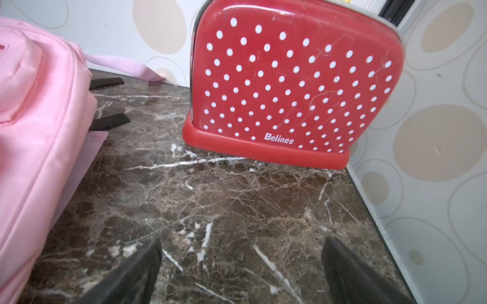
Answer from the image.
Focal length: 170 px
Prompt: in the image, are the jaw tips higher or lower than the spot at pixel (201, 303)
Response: Higher.

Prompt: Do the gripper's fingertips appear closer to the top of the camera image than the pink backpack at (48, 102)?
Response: No.

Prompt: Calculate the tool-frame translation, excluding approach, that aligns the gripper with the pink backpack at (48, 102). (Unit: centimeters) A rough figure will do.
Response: Left by 19 cm, up by 5 cm.

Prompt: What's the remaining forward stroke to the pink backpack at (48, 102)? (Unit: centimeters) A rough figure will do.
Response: 10 cm.

